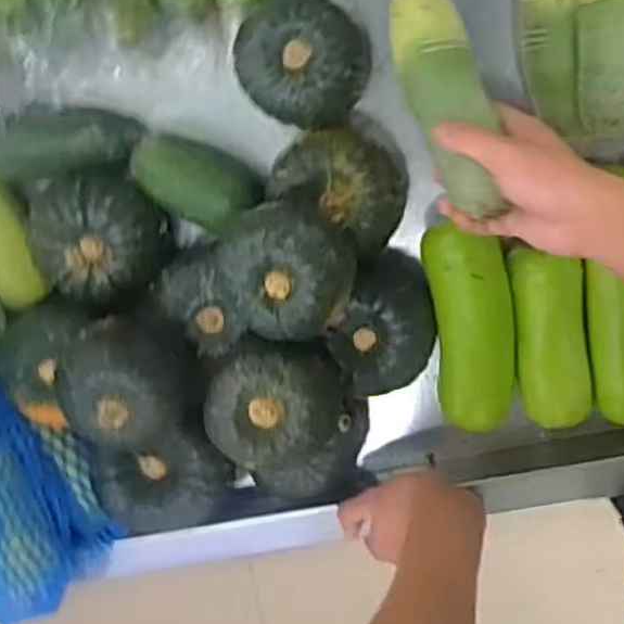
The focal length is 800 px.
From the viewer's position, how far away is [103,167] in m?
0.71

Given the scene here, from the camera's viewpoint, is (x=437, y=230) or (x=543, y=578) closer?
(x=437, y=230)

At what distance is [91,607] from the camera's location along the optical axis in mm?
1765

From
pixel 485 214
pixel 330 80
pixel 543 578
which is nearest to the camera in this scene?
pixel 485 214

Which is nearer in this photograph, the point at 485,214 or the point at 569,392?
the point at 485,214

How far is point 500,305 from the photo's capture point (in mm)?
648

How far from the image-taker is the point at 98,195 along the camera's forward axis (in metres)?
0.67

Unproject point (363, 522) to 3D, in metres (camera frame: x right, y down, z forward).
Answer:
(0.046, 0.183, 0.699)

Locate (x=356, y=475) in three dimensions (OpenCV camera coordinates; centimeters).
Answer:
(4.5, 15.7, 76.7)

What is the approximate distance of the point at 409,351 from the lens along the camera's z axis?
660 millimetres

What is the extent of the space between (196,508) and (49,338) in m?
0.19

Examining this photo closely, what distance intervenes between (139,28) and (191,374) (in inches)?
11.27

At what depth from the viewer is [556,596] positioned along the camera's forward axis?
1324 millimetres

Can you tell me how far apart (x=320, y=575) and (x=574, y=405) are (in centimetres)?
107.3

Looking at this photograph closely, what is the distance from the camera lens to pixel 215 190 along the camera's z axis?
684mm

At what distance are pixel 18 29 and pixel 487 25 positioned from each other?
15.10 inches

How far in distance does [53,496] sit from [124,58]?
0.38 metres

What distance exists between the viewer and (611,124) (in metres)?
0.57

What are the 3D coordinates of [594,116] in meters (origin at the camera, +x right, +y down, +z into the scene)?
(0.210, -0.145, 0.578)

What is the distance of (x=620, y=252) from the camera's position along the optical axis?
0.48 metres

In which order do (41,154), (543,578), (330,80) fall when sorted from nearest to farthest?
(330,80)
(41,154)
(543,578)

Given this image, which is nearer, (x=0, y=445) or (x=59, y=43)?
(x=59, y=43)

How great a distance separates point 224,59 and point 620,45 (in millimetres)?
326
